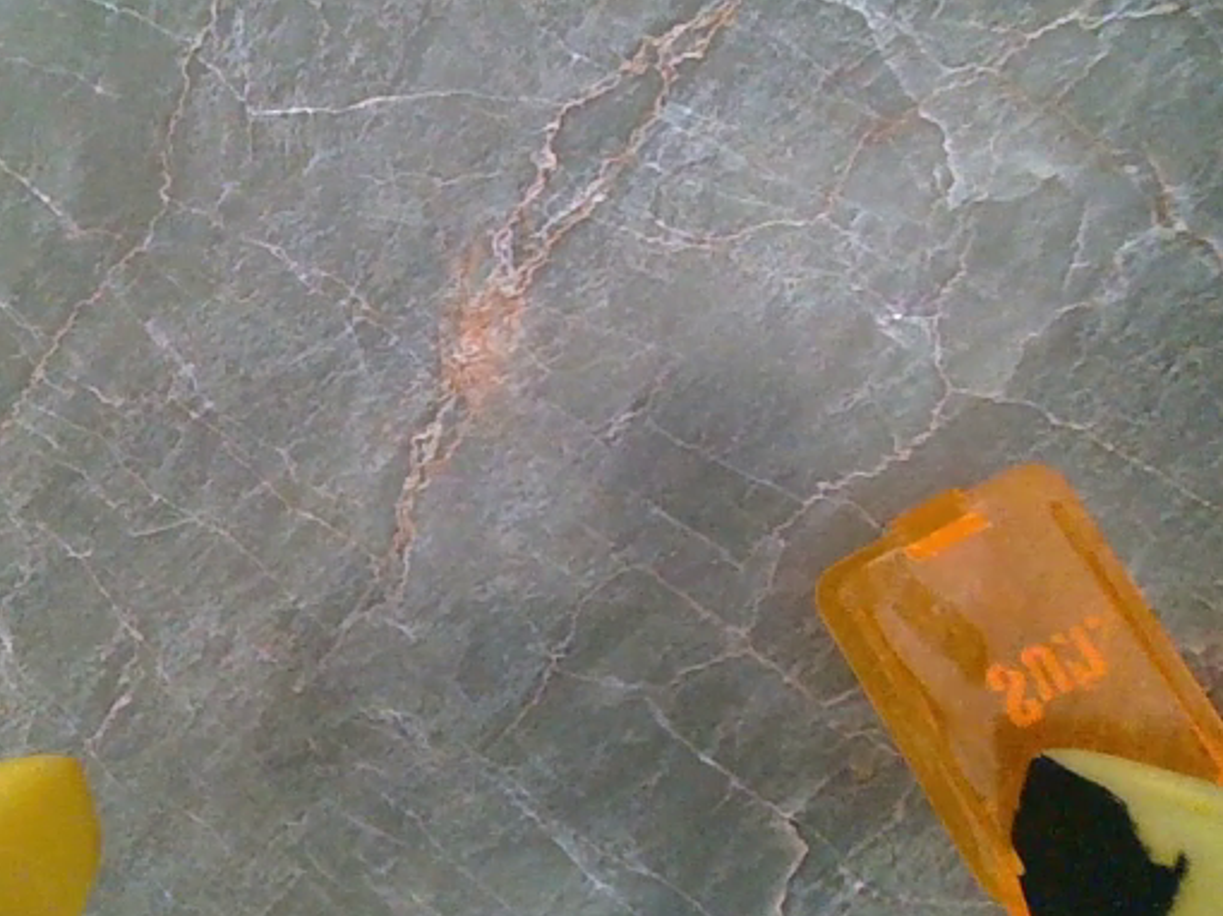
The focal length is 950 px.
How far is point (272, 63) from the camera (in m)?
0.128
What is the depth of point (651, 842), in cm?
12.1
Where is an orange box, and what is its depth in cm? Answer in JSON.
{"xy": [991, 624], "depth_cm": 10.0}
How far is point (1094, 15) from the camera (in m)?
0.113
